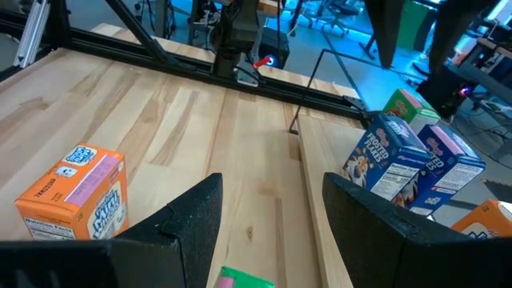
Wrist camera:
**Question:** How far does the arm still need to advance before the fingertips are even with the blue box at (456, 164)? [cm]
**Answer:** 17.9 cm.

**Question:** Move the jaws to point at the orange cereal box at (486, 224): how far each way? [cm]
**Answer:** 21.5 cm right and 10.9 cm down.

**Question:** How much do the fingers need to go left or right to get in line with the green box at (408, 106)? [cm]
**Answer:** 22.8 cm right.

